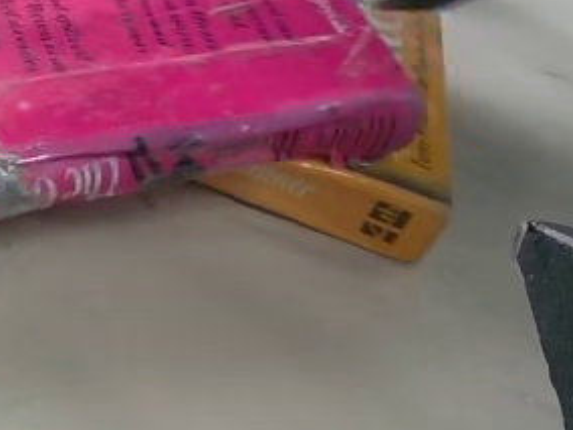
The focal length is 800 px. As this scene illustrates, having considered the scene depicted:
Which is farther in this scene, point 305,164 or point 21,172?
point 305,164

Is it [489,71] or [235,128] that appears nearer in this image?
[235,128]

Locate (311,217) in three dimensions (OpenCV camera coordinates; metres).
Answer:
(0.007, 0.001, 0.256)

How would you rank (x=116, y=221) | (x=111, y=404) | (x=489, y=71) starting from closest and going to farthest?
(x=111, y=404) < (x=116, y=221) < (x=489, y=71)

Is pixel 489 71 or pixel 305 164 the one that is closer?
pixel 305 164

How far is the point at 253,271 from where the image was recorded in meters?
0.232

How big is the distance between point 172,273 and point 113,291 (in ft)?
0.065

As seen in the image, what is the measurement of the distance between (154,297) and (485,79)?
24.2cm

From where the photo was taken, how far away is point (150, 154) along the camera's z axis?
0.666 feet

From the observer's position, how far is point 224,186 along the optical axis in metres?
0.252

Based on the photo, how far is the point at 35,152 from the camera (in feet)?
0.604

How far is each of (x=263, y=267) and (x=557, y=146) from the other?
0.187m

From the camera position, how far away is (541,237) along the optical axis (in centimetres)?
10.5

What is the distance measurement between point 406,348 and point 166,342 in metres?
0.072

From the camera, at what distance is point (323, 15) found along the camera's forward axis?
0.842 feet

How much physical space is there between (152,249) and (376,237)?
0.246ft

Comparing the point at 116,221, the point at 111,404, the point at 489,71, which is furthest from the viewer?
the point at 489,71

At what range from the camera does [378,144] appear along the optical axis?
252mm

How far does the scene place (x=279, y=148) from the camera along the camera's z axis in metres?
0.231

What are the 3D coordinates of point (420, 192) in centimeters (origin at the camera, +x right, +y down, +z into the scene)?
(4.0, -0.7, 25.3)

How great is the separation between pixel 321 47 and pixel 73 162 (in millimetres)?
92

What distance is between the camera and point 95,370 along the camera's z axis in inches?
7.09

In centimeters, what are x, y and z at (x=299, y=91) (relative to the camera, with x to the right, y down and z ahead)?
(0.3, -3.5, 23.1)
